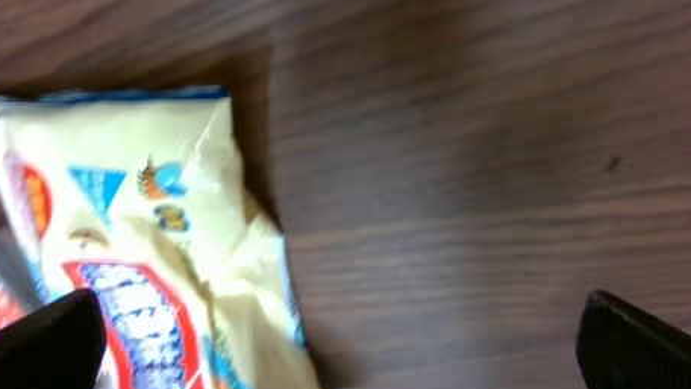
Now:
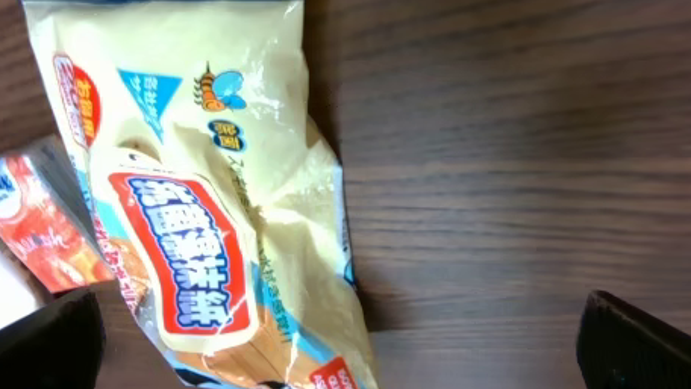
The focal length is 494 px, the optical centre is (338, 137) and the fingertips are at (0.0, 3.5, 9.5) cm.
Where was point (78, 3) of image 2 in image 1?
[27, 107]
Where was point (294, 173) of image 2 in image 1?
[238, 248]
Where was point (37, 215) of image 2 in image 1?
out of view
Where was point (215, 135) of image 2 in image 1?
[161, 220]
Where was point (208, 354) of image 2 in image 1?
out of view
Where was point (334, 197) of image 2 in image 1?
[278, 266]
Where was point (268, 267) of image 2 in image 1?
[221, 338]
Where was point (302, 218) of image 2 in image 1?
[249, 289]
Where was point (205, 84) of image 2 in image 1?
[148, 175]
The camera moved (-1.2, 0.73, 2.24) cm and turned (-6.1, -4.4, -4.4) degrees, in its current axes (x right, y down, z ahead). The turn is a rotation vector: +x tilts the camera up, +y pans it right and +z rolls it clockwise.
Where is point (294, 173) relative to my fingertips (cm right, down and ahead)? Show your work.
In image 1: (238, 248)
Lens distortion: small
With the camera's turn undone = (238, 248) rotated by (6.1, 4.4, 4.4) degrees = (272, 187)
Shift in x = 272 − 294 = -22 px
Pixels from centre = 272 − 338 = -66 px
Depth = (focal length × move right − pixels from centre × move ahead) / shift = (494 × (-1.2) − (-66) × 2.24) / (-22) = (-592.8 − (-147.84)) / (-22) = -444.96 / (-22) = 20.2 cm
Right of the camera = (x − centre x) × depth / focal length = (294 − 338) × 20.2 / 494 = -1.8 cm
Down from the camera = (y − centre y) × depth / focal length = (173 − 137) × 20.2 / 494 = 1.5 cm
Offset = (right, down, depth) − fingertips = (-1.8, 1.5, 20.2) − (0.0, 3.5, 9.5) = (-1.8, -2.0, 10.7) cm
Is that point where the fingertips would close? no
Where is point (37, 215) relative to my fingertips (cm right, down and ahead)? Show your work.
In image 1: out of view, so can't triangulate
Depth by eye ≈ 22.8 cm
Right of the camera ≈ -14.1 cm
Down from the camera ≈ 3.7 cm
Offset = (right, down, depth) − fingertips = (-14.1, 3.7, 22.8) − (0.0, 3.5, 9.5) = (-14.1, 0.2, 13.3) cm
Is that point where the fingertips would close? no
